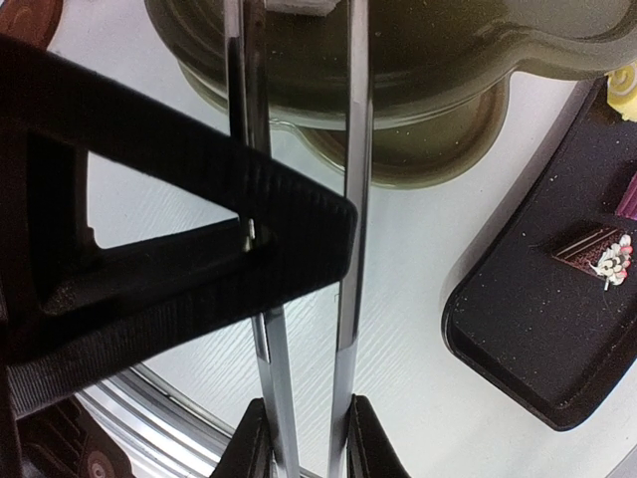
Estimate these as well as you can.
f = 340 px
<question>What's the z-distance of the chocolate pastry at <592, 254> from the camera (m)?</question>
<answer>0.204 m</answer>
<question>What's the distance to pixel <374, 231> from the camera position (m)?</question>
<answer>0.237 m</answer>
<question>What distance separates pixel <52, 47> from the camera (m)?</question>
<answer>0.215 m</answer>
<question>depth of pixel <534, 424>
Use m.</question>
<answer>0.267 m</answer>
<question>What depth does the camera see pixel <560, 163> at (m)?</question>
<answer>0.222 m</answer>
<question>which is deeper pixel <258, 445> or pixel <418, 347></question>
<answer>Pixel <418, 347></answer>
<question>Check whether the distance from the camera to pixel <545, 53> exceeds 0.03 m.</question>
<answer>Yes</answer>
